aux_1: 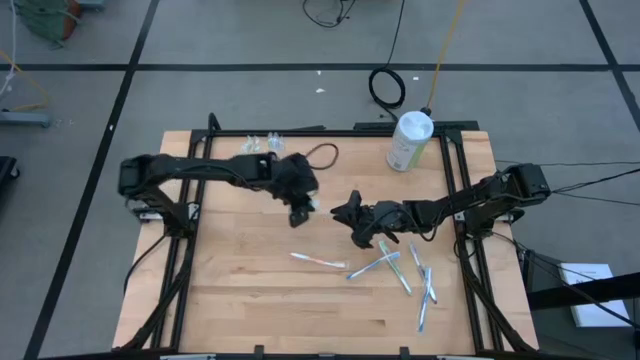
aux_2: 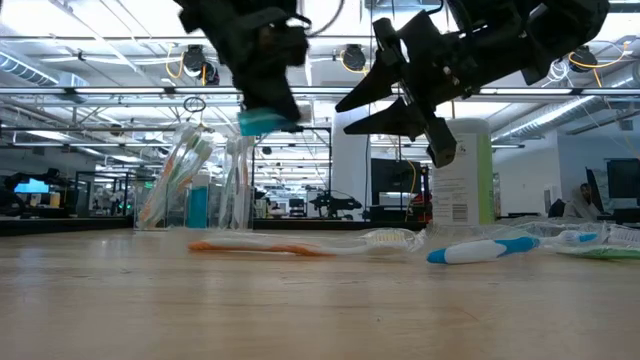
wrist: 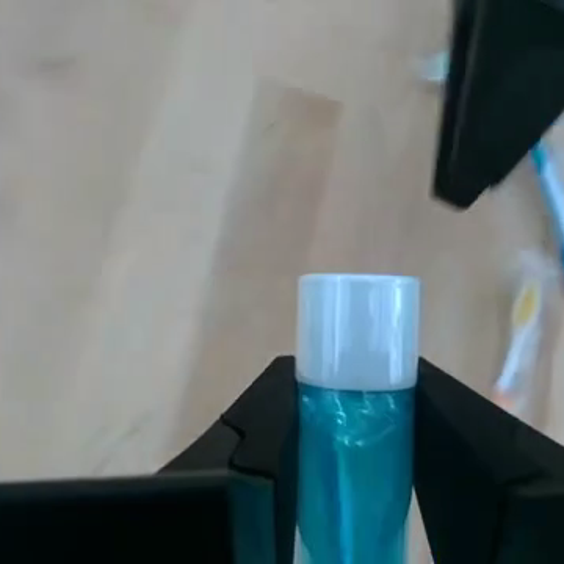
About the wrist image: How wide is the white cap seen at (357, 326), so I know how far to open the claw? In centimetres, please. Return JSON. {"result_cm": 2.2}
